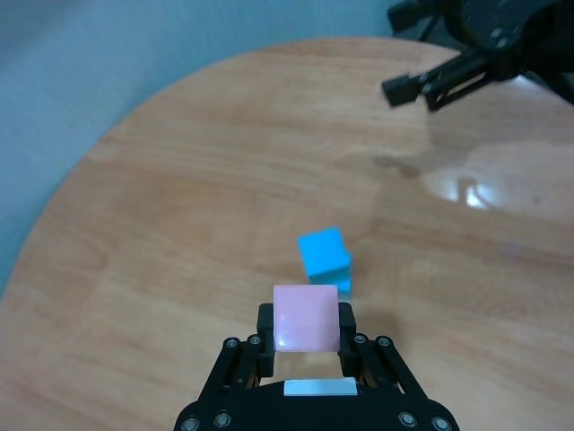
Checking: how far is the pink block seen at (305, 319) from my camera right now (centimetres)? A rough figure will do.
16 centimetres
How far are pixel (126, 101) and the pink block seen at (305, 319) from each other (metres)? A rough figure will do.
0.39 metres
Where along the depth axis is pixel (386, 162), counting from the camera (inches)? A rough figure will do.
13 inches
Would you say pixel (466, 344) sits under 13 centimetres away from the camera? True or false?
False
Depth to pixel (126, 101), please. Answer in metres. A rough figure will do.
0.43 metres
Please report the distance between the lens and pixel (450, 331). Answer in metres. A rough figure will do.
0.26 metres
